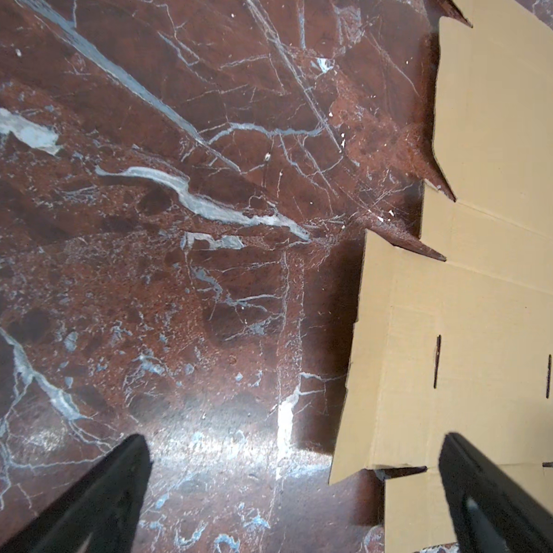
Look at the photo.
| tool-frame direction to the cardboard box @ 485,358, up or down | down |
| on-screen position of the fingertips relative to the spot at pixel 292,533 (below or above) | above |
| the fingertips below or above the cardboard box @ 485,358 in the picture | below |
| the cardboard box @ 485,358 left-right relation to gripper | right |
